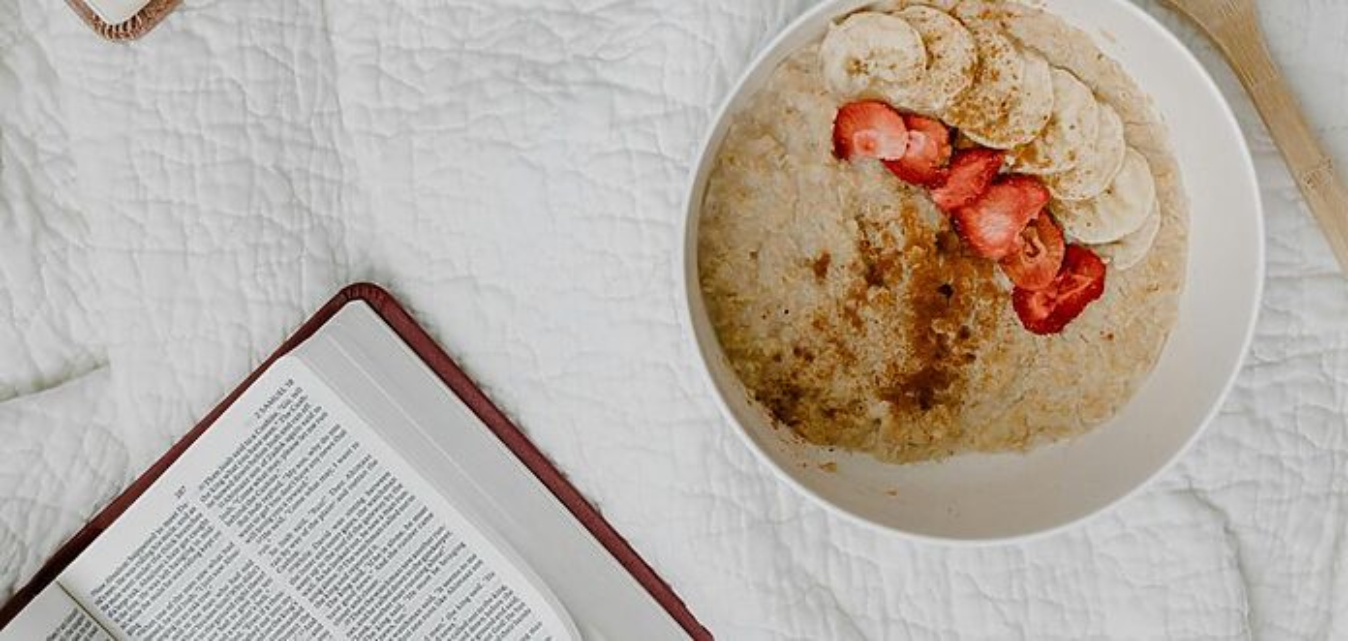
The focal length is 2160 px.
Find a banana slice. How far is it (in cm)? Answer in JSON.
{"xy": [1004, 93], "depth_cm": 60.3}
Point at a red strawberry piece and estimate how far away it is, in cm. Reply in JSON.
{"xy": [1000, 215], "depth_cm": 60.7}
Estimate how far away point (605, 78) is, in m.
0.644
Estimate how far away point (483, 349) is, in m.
0.651
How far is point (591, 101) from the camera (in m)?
0.642
